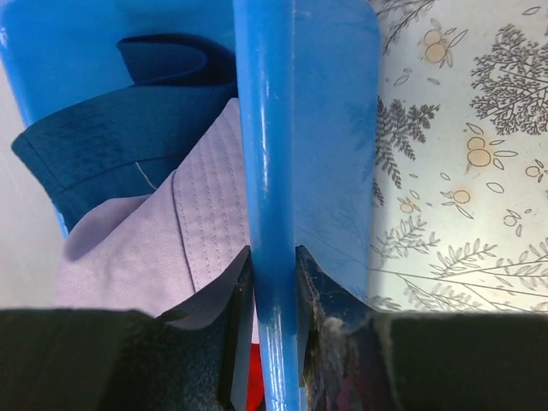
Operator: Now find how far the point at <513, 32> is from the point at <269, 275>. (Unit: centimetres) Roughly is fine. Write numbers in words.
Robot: Sixteen centimetres.
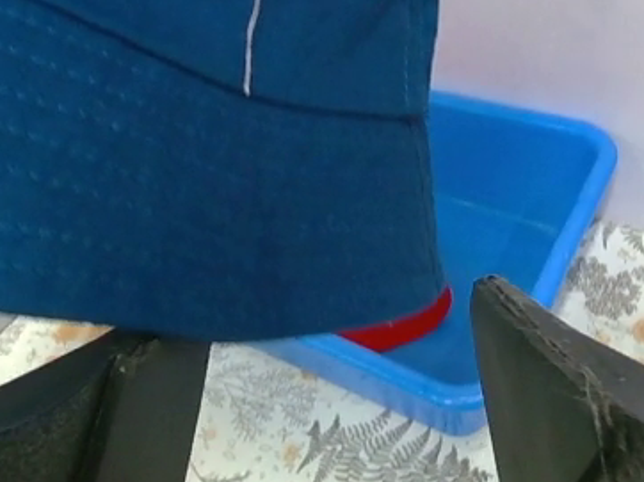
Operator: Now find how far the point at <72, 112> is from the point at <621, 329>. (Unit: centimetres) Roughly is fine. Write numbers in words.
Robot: Sixty centimetres.
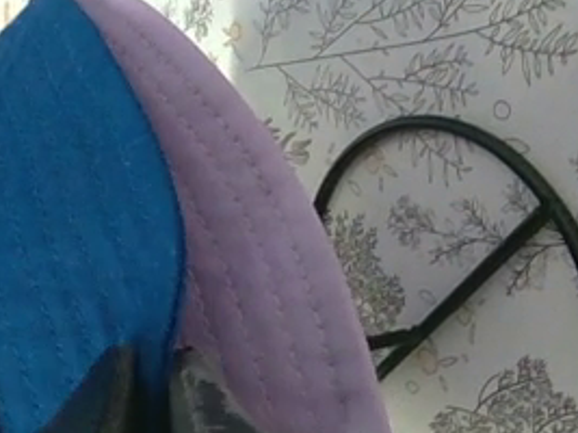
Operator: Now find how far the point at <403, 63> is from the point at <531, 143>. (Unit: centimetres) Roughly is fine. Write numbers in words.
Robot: Six centimetres.
